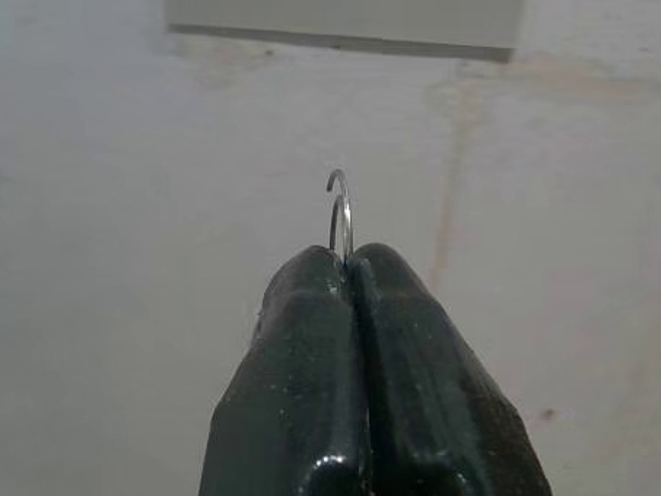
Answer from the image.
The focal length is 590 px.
Prompt: Along the viewing direction, how far away is the spot at (629, 374) in centimeters? Tell me briefly.
Response: Roughly 63.5 cm.

Prompt: Could you estimate how far the spot at (202, 172) is from the camera in centimeters? Tell me briefly.
Response: 57.5 cm.

Prompt: How far into the scene is the spot at (501, 442), counting from the camera in centimeters? Tell me briefly.
Response: Looks like 6.2 cm.

Prompt: Distance from camera to the spot at (73, 38): does it exceed 30 cm? (yes/no)
Response: yes

Prompt: how far away is the spot at (536, 202) from the camera in this shot
I need it in centimeters. Tell me briefly.
Response: Maybe 56.1 cm.

Prompt: Could you estimate how far the spot at (199, 161) is from the camera in centimeters? Answer in a sentence.
Response: The spot at (199, 161) sits about 57.0 cm away.

